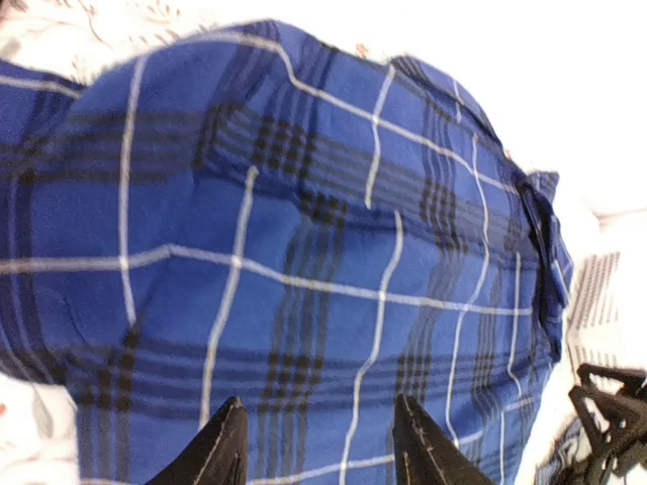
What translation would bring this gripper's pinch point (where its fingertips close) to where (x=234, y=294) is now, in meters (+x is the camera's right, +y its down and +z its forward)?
(-0.046, -0.022, 0.082)

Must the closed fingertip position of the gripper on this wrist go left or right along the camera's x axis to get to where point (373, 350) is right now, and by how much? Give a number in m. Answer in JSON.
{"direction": "right", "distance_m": 0.035}

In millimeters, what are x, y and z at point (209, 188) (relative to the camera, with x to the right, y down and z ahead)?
(-58, -26, 174)

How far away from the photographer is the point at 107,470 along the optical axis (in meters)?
0.13

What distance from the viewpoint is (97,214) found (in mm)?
139

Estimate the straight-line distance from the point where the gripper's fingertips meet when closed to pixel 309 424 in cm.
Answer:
11.5

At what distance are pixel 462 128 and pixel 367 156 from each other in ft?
0.47

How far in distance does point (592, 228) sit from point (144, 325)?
80.8 cm

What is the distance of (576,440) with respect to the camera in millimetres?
378

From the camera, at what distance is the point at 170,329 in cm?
15.5

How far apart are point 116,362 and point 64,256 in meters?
0.06

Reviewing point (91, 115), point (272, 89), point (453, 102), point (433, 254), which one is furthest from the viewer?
point (453, 102)

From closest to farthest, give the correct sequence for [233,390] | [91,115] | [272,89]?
[91,115], [233,390], [272,89]

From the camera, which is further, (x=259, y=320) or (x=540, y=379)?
(x=540, y=379)

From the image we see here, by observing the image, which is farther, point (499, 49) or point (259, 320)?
point (499, 49)

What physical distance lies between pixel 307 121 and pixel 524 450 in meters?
0.43

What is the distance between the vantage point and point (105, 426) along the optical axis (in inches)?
5.24

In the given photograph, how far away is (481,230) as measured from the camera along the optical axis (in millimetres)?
292

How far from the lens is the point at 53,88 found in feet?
0.44

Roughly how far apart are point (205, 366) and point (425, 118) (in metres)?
0.25

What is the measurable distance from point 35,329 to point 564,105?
53.0cm

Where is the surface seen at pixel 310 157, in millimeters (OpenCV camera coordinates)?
(-6, -51, 213)

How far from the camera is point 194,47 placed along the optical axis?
16.1cm

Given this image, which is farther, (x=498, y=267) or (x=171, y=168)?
(x=498, y=267)

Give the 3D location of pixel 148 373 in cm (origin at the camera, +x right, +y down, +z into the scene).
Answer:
(-8.5, 6.7, 14.7)

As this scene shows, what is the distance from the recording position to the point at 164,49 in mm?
154

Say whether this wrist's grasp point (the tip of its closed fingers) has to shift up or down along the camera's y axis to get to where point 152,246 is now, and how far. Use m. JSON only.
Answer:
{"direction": "up", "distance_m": 0.048}
